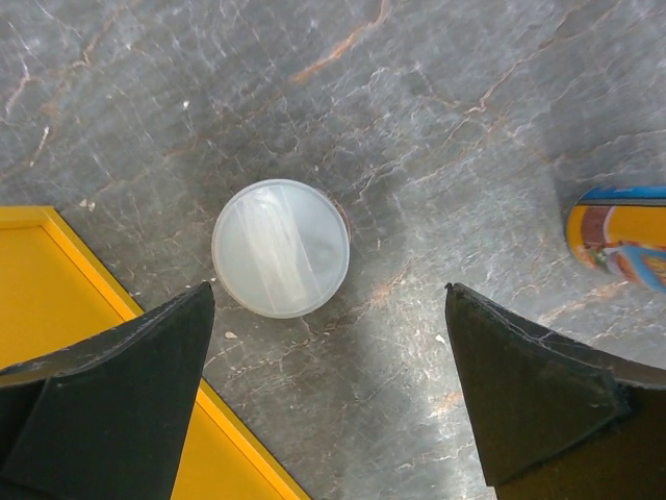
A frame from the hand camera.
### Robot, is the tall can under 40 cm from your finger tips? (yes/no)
yes

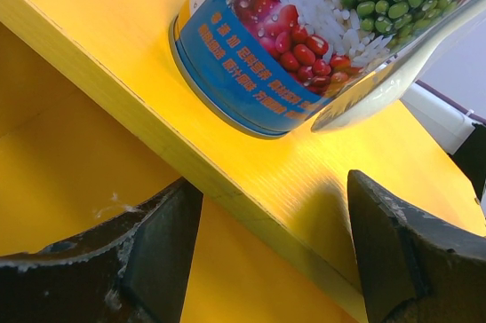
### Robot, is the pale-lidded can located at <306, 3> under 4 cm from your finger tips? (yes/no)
no

